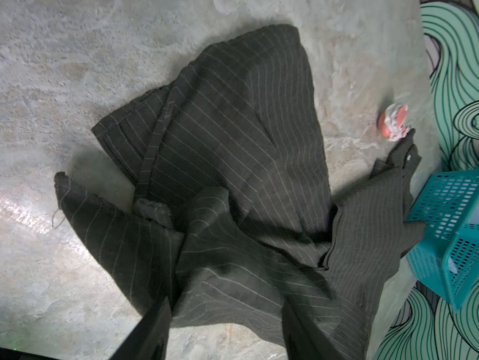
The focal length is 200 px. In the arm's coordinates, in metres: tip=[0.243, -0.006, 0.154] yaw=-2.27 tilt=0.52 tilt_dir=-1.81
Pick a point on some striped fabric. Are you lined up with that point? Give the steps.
Striped fabric: at (228, 159)
Going straight down, the gripper lands at: (160, 205)
Error right in the picture ≈ 0.069 m
Error up in the picture ≈ 0.047 m
Picture right, in the arm's axes = (cos(yaw), sin(yaw)) = (cos(-2.27), sin(-2.27)) = (-0.644, -0.765)
Picture up, in the arm's axes = (-sin(yaw), cos(yaw)) = (0.765, -0.644)
Move = error right × picture right + error up × picture up = 0.069 × (-0.644, -0.765) + 0.047 × (0.765, -0.644) = (-0.008, -0.083) m
Target = tip + move = (0.243, -0.006) + (-0.008, -0.083) = (0.235, -0.089) m
Length of the move = √((-0.008)² + (-0.083)²) = 0.083 m
Lined up (within 0.02 m)? 0.083 ≥ 0.02, so no
